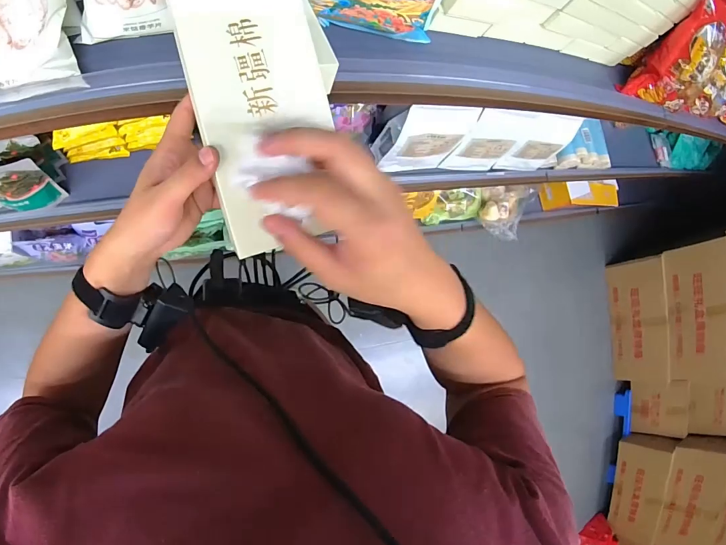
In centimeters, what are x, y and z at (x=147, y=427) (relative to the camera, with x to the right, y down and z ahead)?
(-13.1, 10.4, 22.5)

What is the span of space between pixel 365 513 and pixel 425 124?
0.741 meters

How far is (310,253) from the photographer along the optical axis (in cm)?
25.6

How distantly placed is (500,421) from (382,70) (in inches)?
16.76

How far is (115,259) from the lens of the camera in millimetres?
281

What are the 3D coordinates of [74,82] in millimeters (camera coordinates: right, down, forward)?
(-288, -194, 310)

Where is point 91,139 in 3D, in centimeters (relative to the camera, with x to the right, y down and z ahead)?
(-51.0, -25.0, 62.6)

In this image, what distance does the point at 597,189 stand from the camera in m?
1.687

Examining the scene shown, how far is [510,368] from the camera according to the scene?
40.9 cm

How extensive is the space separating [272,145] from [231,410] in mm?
177

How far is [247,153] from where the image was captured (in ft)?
0.792

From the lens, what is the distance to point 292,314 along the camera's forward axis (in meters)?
0.537

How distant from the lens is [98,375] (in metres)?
0.317

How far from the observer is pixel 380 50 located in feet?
1.543

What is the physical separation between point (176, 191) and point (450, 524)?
28.2 centimetres

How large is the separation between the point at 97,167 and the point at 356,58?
24.26 inches

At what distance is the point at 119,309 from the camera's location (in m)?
0.311

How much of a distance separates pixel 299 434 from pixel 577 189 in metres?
1.801
